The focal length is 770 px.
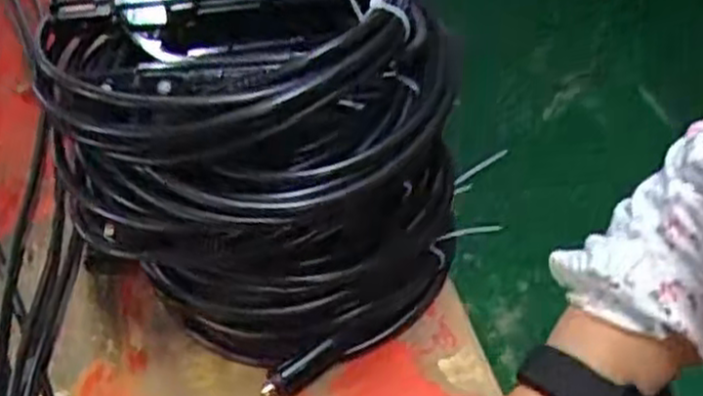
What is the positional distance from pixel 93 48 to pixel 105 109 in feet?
0.29

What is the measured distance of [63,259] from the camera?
605mm

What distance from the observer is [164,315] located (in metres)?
0.61

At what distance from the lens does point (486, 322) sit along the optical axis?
4.835 ft

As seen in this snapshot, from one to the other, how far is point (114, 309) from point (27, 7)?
1.628 feet

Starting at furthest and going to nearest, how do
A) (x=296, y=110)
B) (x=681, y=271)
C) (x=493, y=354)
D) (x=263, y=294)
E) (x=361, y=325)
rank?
(x=493, y=354)
(x=361, y=325)
(x=263, y=294)
(x=296, y=110)
(x=681, y=271)

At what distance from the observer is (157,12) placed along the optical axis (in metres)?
0.49

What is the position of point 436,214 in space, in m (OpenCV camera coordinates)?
(0.062, 0.012, 0.568)

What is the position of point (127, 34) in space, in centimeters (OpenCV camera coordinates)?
(-14.4, -10.4, 48.8)

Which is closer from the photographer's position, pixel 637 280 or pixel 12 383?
pixel 637 280

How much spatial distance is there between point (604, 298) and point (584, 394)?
47mm

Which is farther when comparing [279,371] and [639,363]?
[279,371]

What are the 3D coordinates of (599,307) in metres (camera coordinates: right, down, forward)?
(0.119, 0.053, 0.380)

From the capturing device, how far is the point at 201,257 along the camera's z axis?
1.604 feet

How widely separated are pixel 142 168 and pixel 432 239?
226mm

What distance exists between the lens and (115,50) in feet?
1.63

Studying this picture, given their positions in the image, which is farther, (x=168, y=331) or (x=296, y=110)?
(x=168, y=331)

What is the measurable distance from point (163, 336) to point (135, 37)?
9.51 inches

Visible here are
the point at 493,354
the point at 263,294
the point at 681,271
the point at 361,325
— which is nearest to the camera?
the point at 681,271

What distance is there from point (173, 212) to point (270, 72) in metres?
0.10

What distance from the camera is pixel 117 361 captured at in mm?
595

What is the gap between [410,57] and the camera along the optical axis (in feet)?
1.59

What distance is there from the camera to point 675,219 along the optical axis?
0.37m
